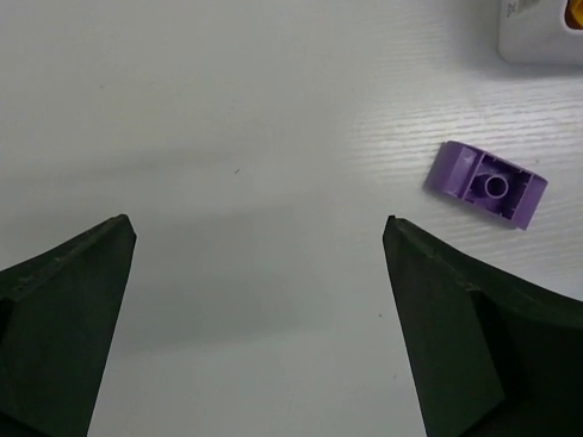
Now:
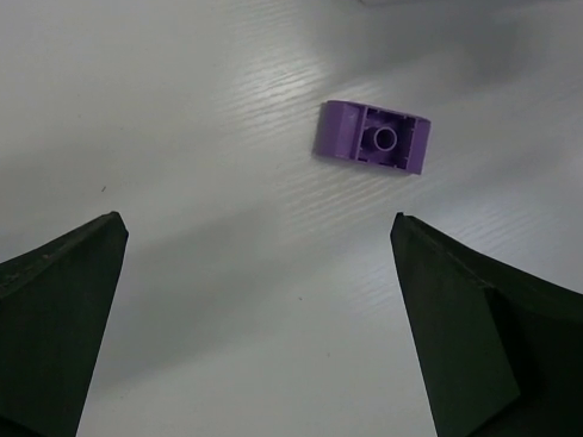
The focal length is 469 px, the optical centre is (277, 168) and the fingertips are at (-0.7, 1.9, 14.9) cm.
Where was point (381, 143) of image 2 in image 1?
[492, 190]
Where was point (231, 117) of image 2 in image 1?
[357, 137]
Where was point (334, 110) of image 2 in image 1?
[452, 150]
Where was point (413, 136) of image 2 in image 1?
[525, 190]
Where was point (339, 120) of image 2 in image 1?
[454, 160]
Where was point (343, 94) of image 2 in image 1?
[465, 138]
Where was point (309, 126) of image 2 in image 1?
[425, 160]
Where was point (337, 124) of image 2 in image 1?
[452, 163]
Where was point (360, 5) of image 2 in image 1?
[500, 61]
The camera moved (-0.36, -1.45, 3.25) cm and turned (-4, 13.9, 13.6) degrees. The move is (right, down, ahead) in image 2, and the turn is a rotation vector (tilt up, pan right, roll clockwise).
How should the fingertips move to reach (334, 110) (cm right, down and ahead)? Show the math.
Same point in image 1: (452, 150)
Lens distortion: small
Without the rotation = (452, 150) rotated by (4, -13.9, -13.6) degrees = (320, 93)
Parallax in y = 93 - 110 = -17 px
Pixels from centre = 93 - 168 = -75 px
Depth = (focal length * move down - pixels from centre * move ahead) / parallax = (469 * (-1.45) - (-75) * 3.25) / (-17) = (-680.05 - (-243.75)) / (-17) = -436.3 / (-17) = 25.7 cm
Right of the camera = (x - centre x) * depth / focal length = (334 - 277) * 25.7 / 469 = 3.1 cm
Down from the camera = (y - centre y) * depth / focal length = (110 - 168) * 25.7 / 469 = -3.2 cm
Offset = (right, down, depth) - fingertips = (3.1, -3.2, 25.7) - (-0.7, 1.9, 14.9) = (3.8, -5.1, 10.8) cm
Between the fingers? no
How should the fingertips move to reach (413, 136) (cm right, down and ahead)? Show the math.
Same point in image 1: (525, 190)
Lens distortion: small, but the point shifts too little to triangulate reliably
Depth: about 25.5 cm
Right of the camera = (x - centre x) * depth / focal length = (413 - 277) * 25.5 / 469 = 7.4 cm
Down from the camera = (y - centre y) * depth / focal length = (136 - 168) * 25.5 / 469 = -1.7 cm
Offset = (right, down, depth) - fingertips = (7.4, -1.7, 25.5) - (-0.7, 1.9, 14.9) = (8.1, -3.6, 10.6) cm
Between the fingers? no
